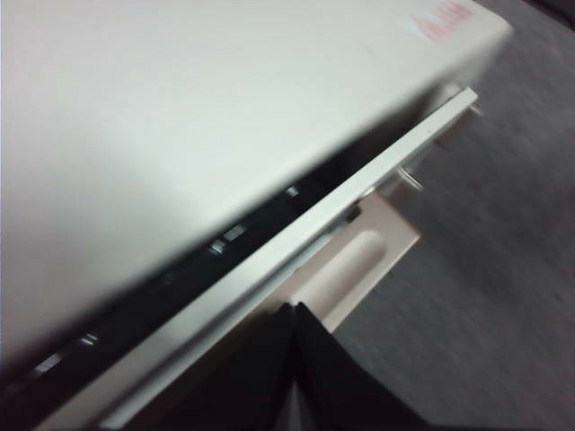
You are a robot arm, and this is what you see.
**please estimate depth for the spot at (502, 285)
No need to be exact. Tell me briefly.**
Depth: 379mm.

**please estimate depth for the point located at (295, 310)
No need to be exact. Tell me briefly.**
Depth: 114mm.

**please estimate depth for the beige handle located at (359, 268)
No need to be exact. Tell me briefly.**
Depth: 138mm.

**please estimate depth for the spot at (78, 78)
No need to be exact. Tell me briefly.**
Depth: 137mm.

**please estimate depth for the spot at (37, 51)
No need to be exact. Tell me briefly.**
Depth: 140mm.

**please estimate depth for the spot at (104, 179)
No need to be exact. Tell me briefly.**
Depth: 120mm.

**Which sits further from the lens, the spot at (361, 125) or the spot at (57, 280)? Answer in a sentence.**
The spot at (361, 125), it's more distant.

